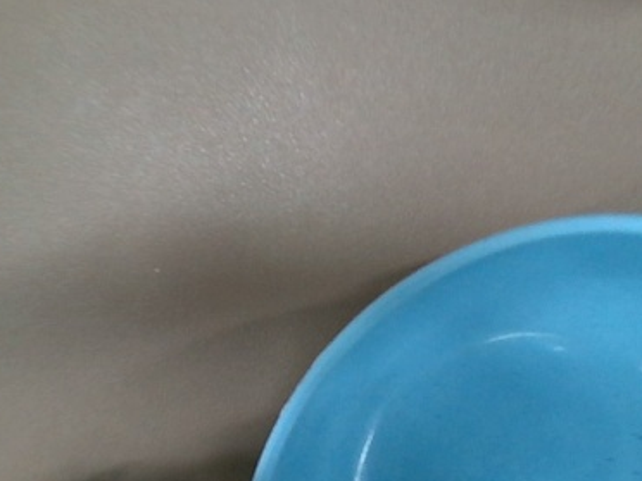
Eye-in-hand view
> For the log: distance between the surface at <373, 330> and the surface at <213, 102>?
Roughly 3 inches.
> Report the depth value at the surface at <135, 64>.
It's 6 inches away.
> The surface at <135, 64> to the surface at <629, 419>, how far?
Around 6 inches, point to point.
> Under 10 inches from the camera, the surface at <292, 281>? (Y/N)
Y
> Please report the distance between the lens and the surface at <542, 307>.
It's roughly 6 inches from the lens.
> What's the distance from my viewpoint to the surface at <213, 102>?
Depth: 6 inches.
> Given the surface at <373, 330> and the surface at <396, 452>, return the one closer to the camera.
That's the surface at <373, 330>.
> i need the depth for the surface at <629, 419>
I'd say 6 inches.
